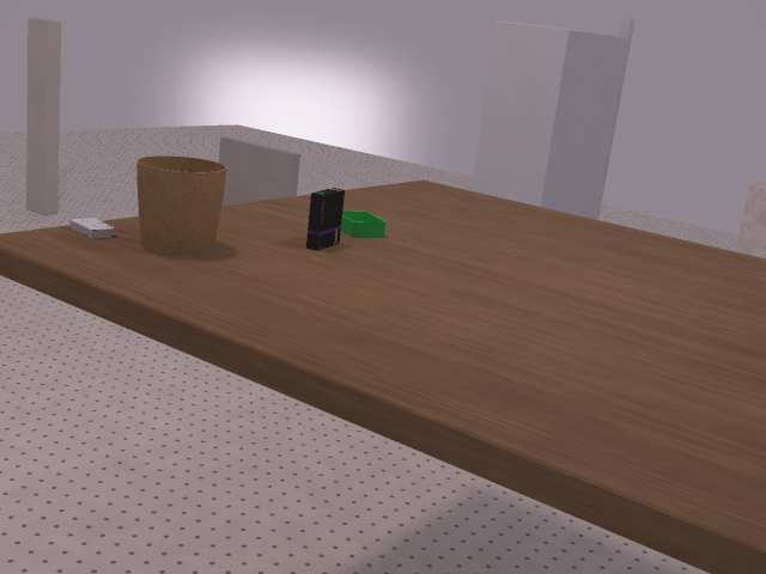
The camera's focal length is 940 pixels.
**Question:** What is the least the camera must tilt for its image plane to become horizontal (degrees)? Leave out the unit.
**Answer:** 74

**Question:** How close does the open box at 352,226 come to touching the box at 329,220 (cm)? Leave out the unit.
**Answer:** 4.4

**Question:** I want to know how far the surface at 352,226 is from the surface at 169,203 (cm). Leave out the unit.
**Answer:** 27.0

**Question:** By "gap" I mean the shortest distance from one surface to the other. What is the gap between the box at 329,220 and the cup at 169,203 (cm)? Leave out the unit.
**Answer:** 10.3

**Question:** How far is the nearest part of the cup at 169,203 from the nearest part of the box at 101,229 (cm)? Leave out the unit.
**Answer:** 3.0

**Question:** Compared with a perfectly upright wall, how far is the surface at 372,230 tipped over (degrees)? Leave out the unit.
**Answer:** 0

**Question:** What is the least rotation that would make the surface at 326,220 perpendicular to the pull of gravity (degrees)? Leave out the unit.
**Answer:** 90

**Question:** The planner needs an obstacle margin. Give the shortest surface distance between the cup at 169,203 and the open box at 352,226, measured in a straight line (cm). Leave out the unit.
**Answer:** 19.2

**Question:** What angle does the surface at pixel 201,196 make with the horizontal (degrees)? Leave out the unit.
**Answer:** 85

